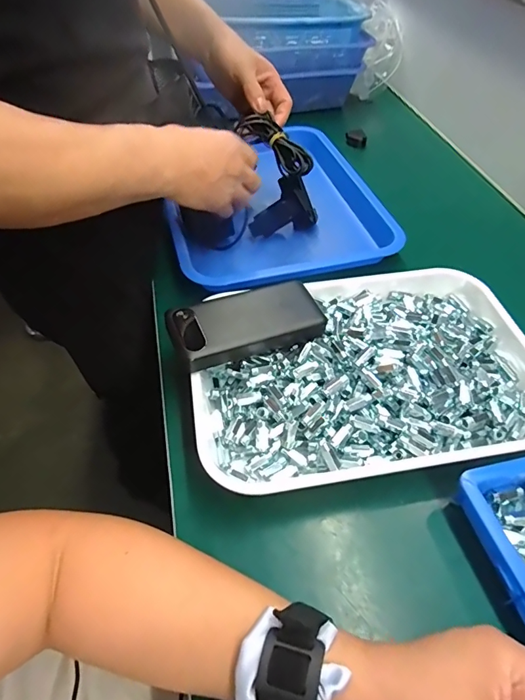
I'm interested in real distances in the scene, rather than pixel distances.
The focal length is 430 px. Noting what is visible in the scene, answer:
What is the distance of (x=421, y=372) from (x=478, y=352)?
0.07 metres

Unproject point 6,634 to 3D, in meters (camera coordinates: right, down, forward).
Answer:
(-0.143, 0.159, 0.244)

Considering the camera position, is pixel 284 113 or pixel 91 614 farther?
pixel 284 113

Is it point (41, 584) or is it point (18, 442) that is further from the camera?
point (18, 442)

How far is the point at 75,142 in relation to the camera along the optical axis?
1.062ft

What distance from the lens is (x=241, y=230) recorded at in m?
0.61

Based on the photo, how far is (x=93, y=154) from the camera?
13.26 inches

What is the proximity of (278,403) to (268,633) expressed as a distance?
7.47 inches

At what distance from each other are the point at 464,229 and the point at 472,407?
0.44 m

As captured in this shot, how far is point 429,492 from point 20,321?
4.856ft

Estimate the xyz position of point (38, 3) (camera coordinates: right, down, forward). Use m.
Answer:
(-0.187, -0.289, 0.362)

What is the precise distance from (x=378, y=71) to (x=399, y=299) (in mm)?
680

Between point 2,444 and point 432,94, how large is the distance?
4.671 ft

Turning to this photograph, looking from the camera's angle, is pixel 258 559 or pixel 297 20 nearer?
pixel 258 559

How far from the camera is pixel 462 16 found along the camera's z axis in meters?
0.79

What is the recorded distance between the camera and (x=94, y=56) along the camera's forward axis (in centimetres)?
41.7

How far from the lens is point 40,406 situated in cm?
134.4

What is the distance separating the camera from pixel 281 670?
243mm

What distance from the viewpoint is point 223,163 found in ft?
1.47

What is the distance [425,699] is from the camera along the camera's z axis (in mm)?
226

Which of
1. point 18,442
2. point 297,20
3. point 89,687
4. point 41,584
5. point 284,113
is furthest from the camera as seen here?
point 18,442

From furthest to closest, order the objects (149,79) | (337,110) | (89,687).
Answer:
(337,110)
(149,79)
(89,687)

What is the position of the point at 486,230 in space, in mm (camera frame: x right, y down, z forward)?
(369, -197, 716)
